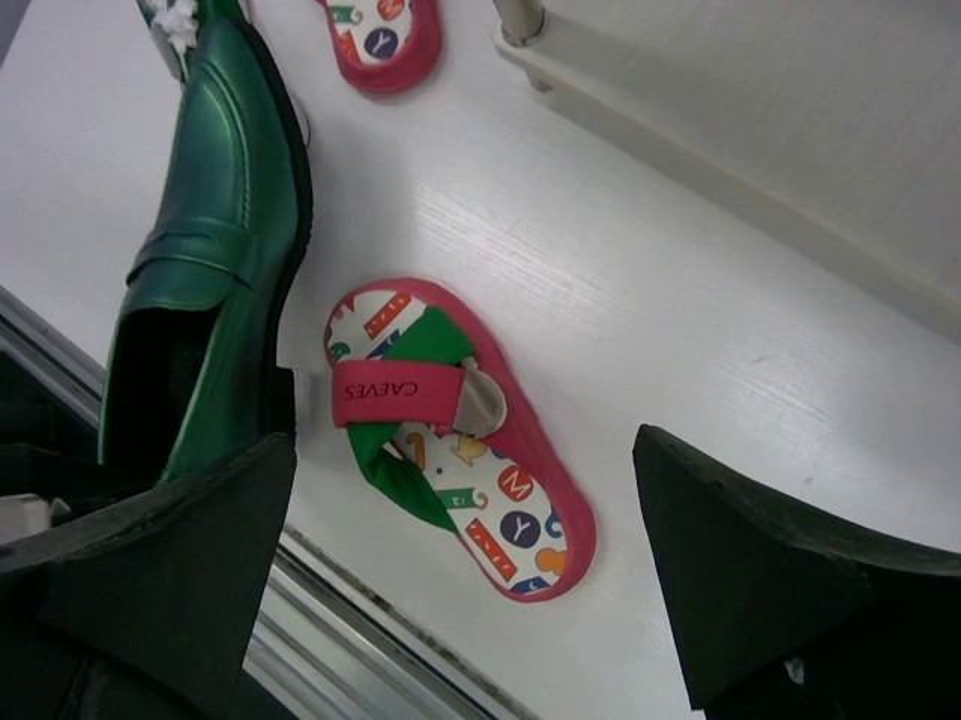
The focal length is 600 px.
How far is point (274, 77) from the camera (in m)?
0.37
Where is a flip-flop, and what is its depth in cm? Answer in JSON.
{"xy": [439, 419], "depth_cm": 35.1}
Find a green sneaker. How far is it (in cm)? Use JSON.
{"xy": [198, 411], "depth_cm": 31.8}
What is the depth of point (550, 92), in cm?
42.7
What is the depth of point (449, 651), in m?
0.43
